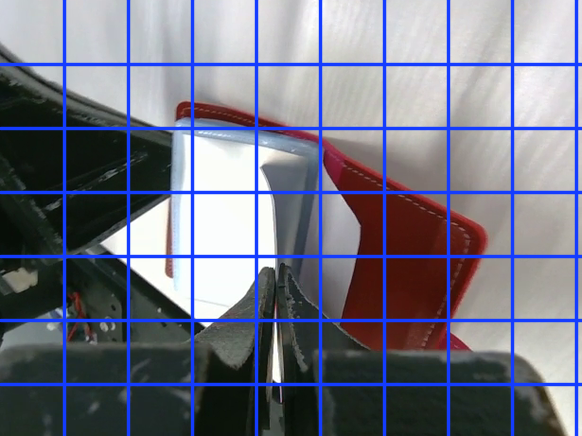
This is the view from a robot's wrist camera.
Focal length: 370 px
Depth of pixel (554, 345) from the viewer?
From the lens, pixel (554, 345) is about 134 millimeters away.

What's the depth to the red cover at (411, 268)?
Measured from the camera, the red cover at (411, 268) is 145 millimeters away.

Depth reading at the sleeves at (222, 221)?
The sleeves at (222, 221) is at a depth of 179 millimeters.

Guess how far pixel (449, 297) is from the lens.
Pixel (449, 297) lies at roughly 141 millimeters from the camera.

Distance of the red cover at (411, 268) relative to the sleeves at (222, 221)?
Between the sleeves at (222, 221) and the red cover at (411, 268), the distance is 89 millimeters.

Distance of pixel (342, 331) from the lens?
The distance between the lens and pixel (342, 331) is 85 millimeters.

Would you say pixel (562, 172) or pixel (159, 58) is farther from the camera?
Between pixel (562, 172) and pixel (159, 58), the more distant from the lens is pixel (159, 58).

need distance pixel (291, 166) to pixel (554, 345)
Taking depth into account, pixel (291, 166) and pixel (554, 345) are 122 millimeters apart.

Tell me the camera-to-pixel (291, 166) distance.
In this image, the depth of pixel (291, 166) is roughly 161 millimeters.

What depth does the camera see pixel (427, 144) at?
Measured from the camera, pixel (427, 144) is 138 millimeters away.

